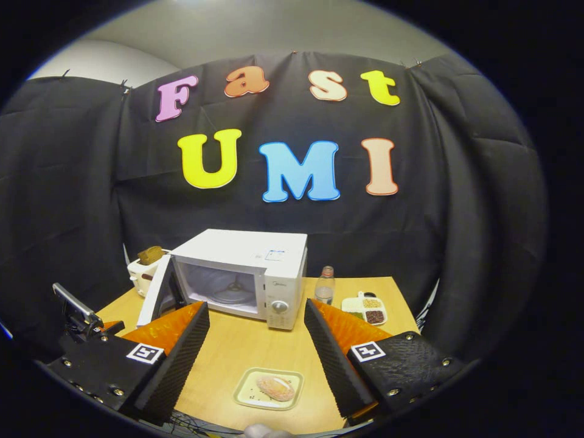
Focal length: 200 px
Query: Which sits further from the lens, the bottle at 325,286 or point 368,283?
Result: point 368,283
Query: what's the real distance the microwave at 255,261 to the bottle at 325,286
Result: 213 millimetres
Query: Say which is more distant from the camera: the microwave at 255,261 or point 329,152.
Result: point 329,152
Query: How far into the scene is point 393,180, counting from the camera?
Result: 830 millimetres
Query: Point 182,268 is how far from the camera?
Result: 532 millimetres
